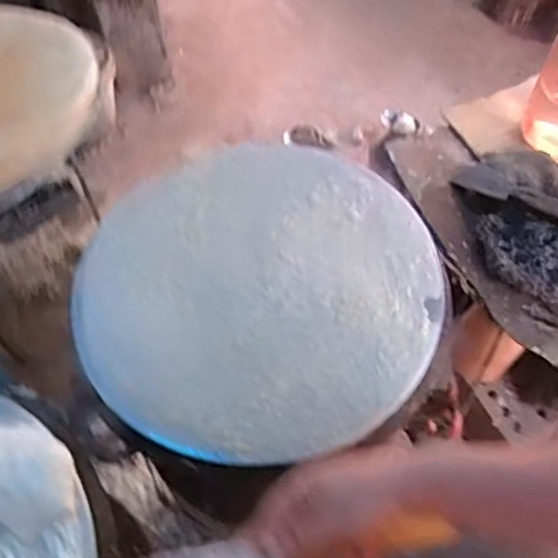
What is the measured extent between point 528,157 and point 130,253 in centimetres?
54.2

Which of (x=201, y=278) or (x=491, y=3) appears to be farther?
(x=491, y=3)

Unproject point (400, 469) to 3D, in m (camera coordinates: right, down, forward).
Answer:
(0.085, 0.133, 0.443)

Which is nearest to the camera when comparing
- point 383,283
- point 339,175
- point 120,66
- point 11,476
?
point 11,476

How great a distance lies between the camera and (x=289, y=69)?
222.5 centimetres

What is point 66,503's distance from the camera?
1.618ft

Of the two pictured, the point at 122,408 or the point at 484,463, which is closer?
the point at 484,463

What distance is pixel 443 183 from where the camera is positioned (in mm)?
848

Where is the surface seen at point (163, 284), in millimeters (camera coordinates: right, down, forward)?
(-121, 6, 649)

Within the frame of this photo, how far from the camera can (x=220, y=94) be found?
219.0 cm

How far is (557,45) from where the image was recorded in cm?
79.9

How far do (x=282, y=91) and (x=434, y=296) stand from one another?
174.6 cm

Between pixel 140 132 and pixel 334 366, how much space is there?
5.480 feet

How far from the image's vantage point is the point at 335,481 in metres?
0.459

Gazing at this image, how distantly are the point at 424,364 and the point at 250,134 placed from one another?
67.47 inches

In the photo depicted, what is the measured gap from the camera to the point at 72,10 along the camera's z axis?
2057mm

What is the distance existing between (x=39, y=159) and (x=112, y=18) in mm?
1401

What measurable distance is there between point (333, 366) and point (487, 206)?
0.357 metres

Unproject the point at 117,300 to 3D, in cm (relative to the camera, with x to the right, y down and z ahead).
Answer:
(-16.6, 2.2, 64.0)

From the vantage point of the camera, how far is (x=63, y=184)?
38.02 inches

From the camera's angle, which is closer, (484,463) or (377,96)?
(484,463)

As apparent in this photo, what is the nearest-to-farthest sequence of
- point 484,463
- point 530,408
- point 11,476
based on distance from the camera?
1. point 484,463
2. point 11,476
3. point 530,408

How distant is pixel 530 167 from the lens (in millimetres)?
828
